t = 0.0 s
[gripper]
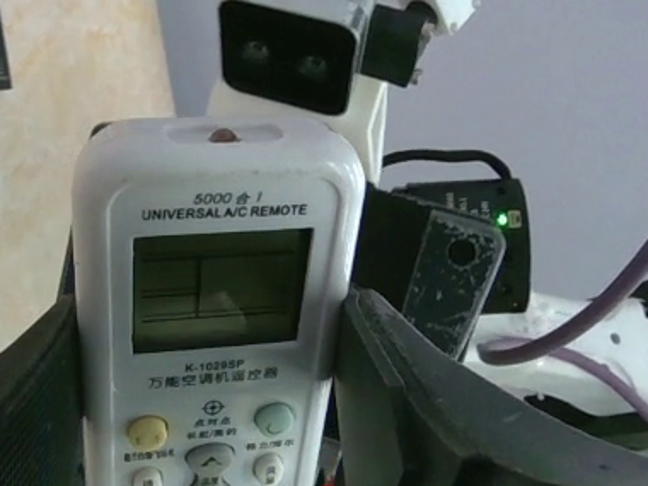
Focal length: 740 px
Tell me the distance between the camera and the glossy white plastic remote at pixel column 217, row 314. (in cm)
Around 12.4 cm
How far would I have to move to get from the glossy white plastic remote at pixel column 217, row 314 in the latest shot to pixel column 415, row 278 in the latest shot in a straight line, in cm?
Around 9.9 cm
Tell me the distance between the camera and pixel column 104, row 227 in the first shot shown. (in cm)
Around 10.9 cm
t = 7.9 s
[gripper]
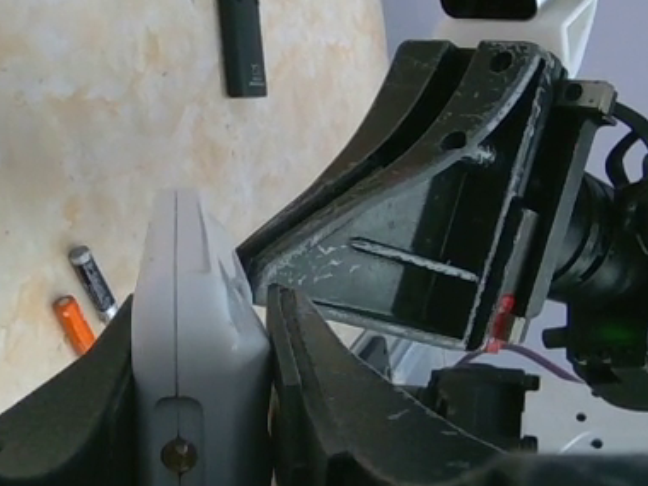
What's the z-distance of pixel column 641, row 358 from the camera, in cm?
Around 33.6 cm
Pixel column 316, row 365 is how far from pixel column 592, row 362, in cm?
Around 27.0 cm
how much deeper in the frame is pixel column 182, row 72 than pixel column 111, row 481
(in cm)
Around 35.4 cm
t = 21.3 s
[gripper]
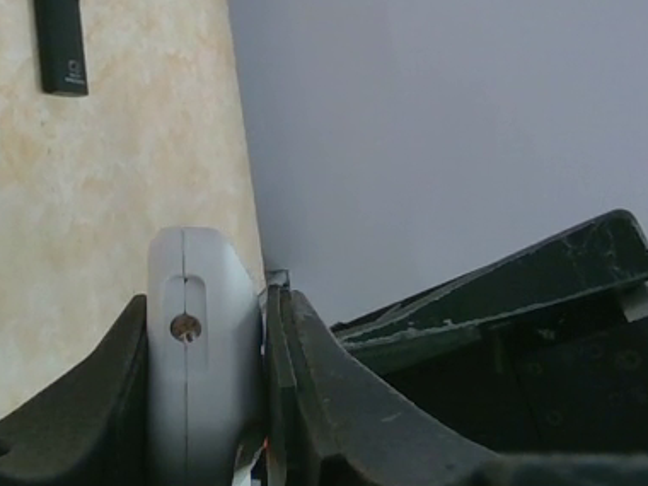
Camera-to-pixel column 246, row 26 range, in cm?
Around 80.0 cm
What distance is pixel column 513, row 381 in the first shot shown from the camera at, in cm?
Around 43.8 cm
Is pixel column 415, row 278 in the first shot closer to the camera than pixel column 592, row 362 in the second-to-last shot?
Yes
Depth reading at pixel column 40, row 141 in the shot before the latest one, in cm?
Around 31.4 cm
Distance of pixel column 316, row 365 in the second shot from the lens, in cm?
Around 11.1 cm
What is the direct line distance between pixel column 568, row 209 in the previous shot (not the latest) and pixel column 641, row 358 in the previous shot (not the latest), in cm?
Around 11.5 cm
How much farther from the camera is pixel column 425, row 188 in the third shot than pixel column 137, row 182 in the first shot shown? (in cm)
69.7 cm
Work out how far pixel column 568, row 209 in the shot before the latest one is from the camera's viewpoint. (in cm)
Around 25.4 cm
